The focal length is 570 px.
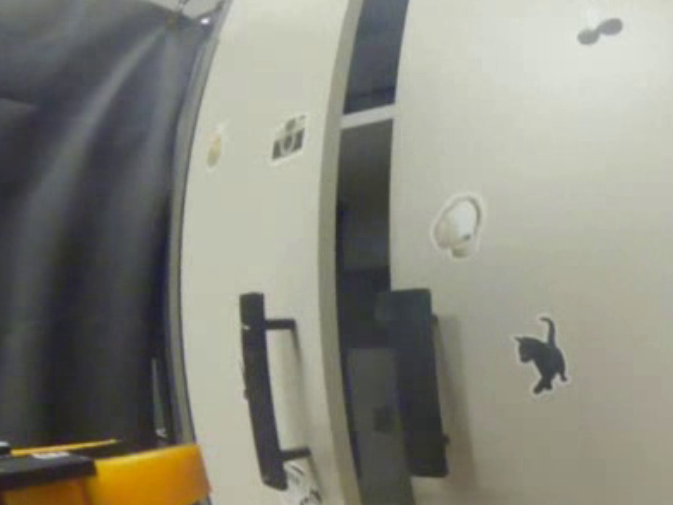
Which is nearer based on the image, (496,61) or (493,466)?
(493,466)

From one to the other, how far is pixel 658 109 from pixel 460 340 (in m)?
0.231

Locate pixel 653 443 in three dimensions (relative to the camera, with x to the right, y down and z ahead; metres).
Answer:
(0.195, 0.142, 0.293)

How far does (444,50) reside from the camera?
438mm

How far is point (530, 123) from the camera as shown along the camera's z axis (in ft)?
1.235

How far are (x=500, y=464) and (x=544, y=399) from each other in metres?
0.066

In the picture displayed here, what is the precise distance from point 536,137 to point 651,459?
26.9 centimetres

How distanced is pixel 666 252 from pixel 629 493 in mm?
190

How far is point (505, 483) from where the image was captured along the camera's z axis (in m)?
0.349

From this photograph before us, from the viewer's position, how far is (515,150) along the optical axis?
379mm

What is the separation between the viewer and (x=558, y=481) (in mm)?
327

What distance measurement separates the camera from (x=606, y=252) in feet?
1.079

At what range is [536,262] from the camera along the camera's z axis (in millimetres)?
355

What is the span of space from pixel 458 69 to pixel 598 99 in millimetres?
121

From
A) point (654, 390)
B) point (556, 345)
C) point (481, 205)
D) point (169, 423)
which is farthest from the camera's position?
point (169, 423)

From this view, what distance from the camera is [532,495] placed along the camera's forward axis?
0.337m

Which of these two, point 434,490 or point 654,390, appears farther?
point 434,490

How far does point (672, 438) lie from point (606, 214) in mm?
177

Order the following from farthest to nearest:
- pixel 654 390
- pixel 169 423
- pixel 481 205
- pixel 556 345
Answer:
pixel 169 423 > pixel 481 205 > pixel 556 345 > pixel 654 390

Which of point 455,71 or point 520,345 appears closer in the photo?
point 520,345

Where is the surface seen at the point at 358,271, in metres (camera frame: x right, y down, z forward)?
(0.031, 0.029, 0.757)

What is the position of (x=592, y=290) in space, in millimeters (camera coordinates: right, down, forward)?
(166, 27, 330)

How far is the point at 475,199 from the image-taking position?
0.389 metres
